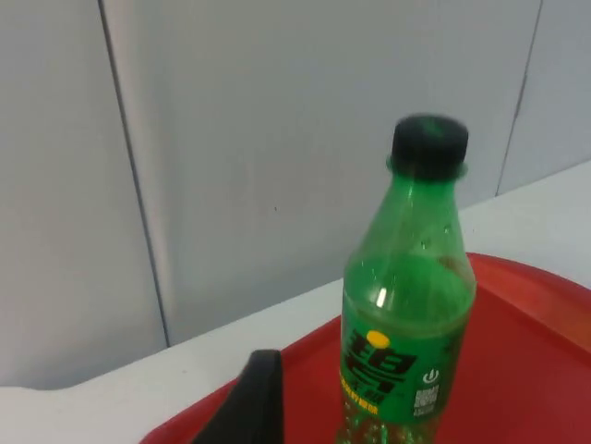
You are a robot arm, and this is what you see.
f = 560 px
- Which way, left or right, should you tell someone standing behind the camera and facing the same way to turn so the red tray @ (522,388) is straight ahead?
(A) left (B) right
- (B) right
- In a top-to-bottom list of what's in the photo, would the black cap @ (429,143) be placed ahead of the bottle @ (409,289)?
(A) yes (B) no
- (A) yes
